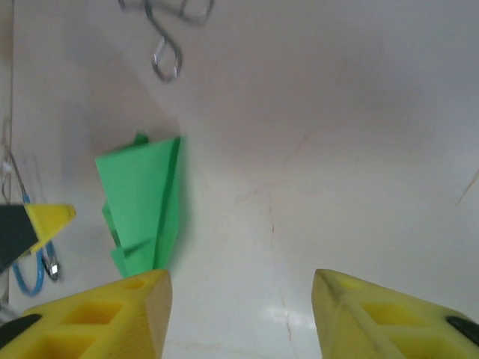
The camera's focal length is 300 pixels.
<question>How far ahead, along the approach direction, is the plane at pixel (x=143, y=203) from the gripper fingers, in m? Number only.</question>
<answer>0.184</answer>
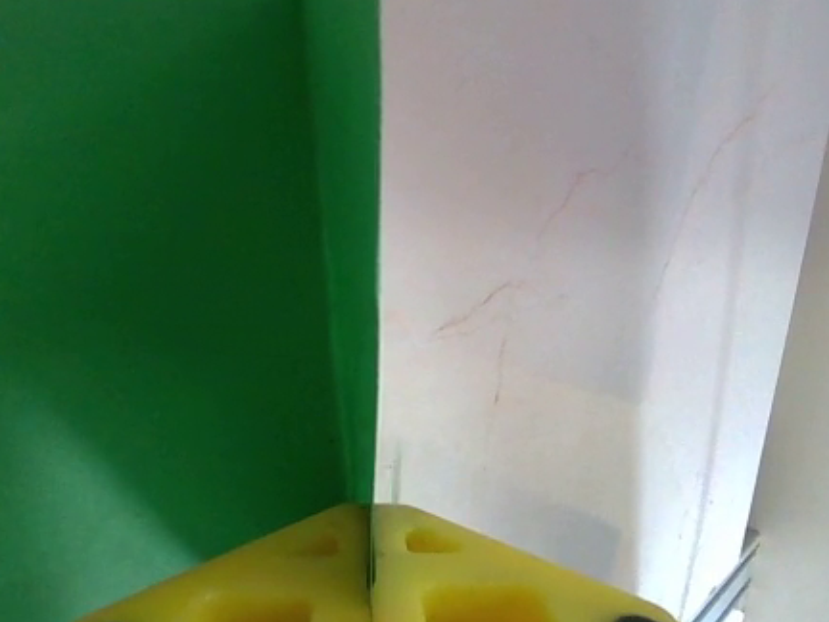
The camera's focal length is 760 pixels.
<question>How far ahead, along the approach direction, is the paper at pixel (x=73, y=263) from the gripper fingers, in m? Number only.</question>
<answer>0.033</answer>
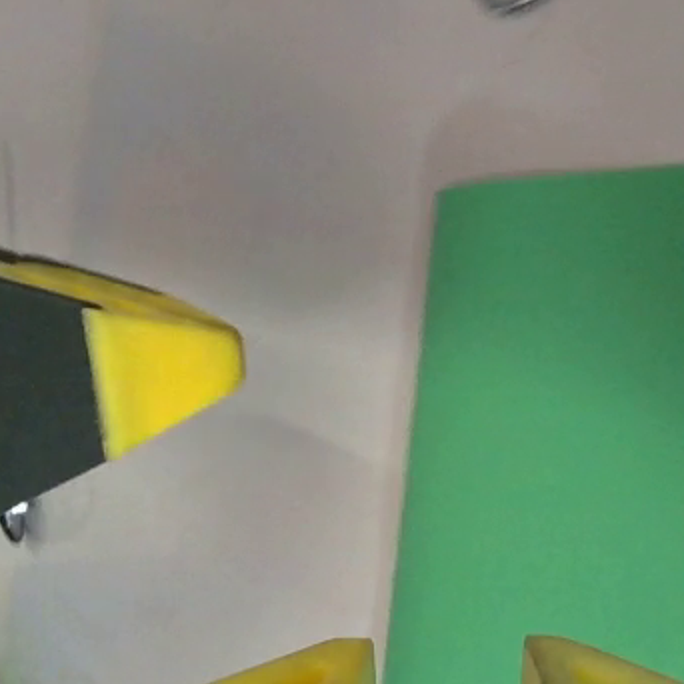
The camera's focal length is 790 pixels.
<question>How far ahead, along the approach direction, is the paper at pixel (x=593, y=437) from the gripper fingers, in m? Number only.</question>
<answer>0.113</answer>
